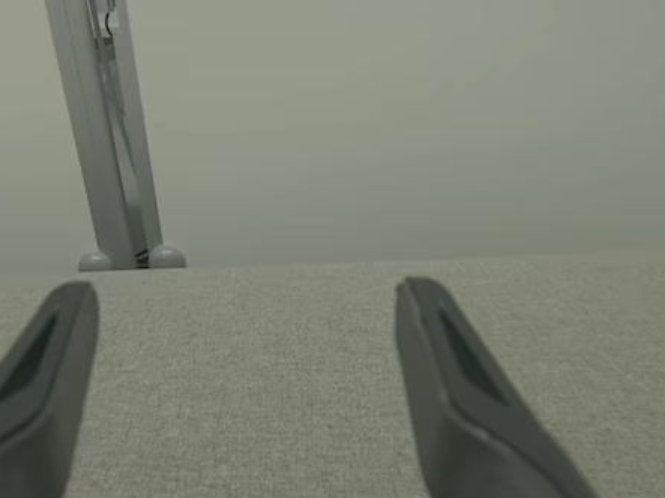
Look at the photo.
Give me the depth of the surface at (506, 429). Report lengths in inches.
It's about 3.3in away.
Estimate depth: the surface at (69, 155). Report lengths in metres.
That's 0.721m.
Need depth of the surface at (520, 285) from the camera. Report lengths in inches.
About 17.8in from the camera.
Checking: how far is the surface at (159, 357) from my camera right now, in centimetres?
That's 38.0cm.
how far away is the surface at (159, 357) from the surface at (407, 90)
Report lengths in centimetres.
Best guess: 40.7cm.
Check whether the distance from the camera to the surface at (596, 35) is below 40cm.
no
